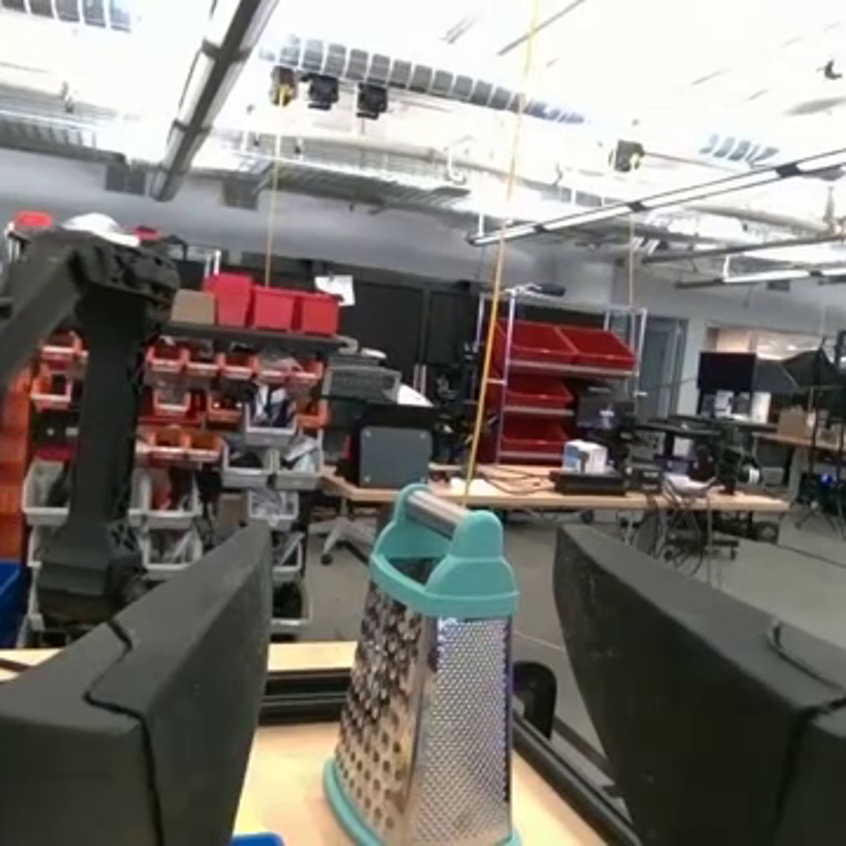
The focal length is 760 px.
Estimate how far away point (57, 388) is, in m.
2.28
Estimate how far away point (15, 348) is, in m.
0.50
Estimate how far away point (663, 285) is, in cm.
573.4
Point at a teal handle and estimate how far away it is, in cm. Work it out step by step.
Location: (466, 591)
Edges: (429, 614), (473, 512)
Size in pixels = sqrt((473 - 429)^2 + (614 - 512)^2) = 111 px
Real size: about 7.3 cm
Depth = focal length * real size / size in pixels = 760 * 7.3 / 111 = 50.0 cm
